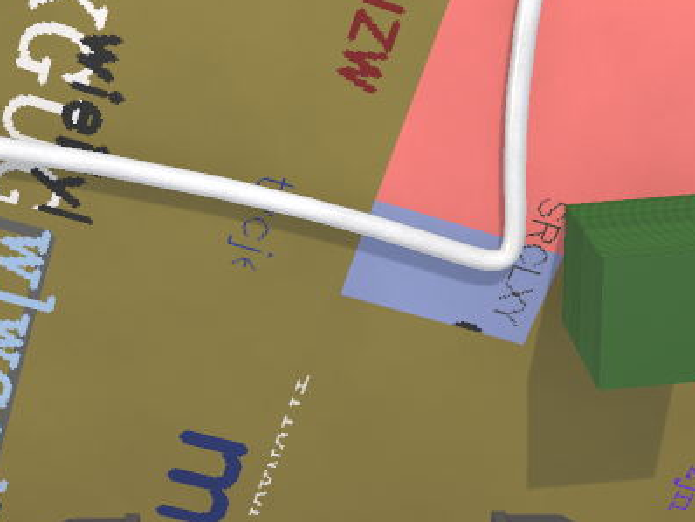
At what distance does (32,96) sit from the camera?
28.4cm

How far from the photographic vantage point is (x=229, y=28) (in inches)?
11.03

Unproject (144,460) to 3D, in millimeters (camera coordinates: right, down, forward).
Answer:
(-64, 63, 335)

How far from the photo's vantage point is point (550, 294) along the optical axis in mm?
320

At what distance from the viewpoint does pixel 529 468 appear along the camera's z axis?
34.6 centimetres

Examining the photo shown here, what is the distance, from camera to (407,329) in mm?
322

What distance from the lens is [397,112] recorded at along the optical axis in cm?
29.3

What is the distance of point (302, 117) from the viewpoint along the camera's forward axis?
292 mm

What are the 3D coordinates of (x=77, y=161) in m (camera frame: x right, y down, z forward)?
(-0.073, -0.027, 0.286)

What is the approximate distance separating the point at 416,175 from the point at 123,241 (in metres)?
0.086

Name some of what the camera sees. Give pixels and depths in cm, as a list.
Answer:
- block (655, 290): 27.7 cm

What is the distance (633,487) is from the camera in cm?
35.2
